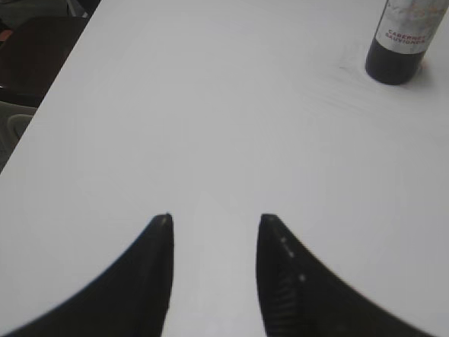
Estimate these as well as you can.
the wine bottle near (x=417, y=2) left/right of gripper	right
Camera frame vertical offset sign from the tool axis for the wine bottle near (x=417, y=2)	up
